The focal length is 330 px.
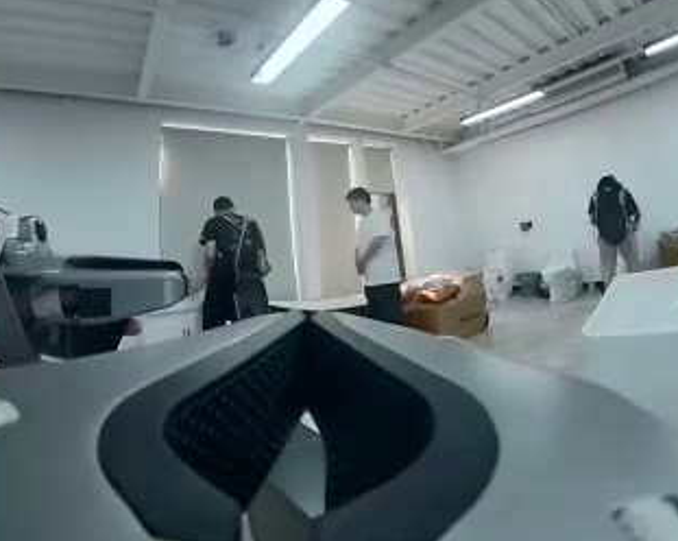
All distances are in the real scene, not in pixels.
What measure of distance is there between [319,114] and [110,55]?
246.3 centimetres

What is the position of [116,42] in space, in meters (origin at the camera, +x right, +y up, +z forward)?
(-1.806, 1.677, 1.846)

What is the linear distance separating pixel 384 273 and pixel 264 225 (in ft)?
4.93

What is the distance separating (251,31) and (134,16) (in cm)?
91.2

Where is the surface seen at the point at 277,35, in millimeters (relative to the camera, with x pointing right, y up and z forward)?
(-486, 1826, 2125)

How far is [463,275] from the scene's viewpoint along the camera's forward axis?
3694 mm

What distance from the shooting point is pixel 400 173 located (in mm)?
4813

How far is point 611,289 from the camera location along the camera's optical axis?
7.152 ft

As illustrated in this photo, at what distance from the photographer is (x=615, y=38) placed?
211.1cm

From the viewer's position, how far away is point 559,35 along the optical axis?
94.63 inches

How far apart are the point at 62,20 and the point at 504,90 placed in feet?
14.52

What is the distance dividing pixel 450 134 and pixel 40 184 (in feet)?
18.11

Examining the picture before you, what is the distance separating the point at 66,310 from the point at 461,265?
5.80 m

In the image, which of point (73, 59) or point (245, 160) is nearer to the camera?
point (73, 59)

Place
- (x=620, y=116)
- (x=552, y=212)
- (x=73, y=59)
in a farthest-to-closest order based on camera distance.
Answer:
(x=552, y=212) > (x=620, y=116) > (x=73, y=59)

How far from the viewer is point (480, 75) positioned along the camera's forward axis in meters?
3.23

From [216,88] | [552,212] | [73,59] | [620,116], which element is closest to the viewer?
[73,59]

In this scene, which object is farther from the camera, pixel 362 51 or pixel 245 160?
pixel 245 160

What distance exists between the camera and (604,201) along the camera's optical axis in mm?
2999

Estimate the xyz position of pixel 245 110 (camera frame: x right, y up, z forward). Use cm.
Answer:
(-102.0, 167.3, 314.4)

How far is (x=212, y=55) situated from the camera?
89.62 inches

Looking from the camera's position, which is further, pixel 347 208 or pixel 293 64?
pixel 347 208

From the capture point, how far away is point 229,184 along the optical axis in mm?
3414
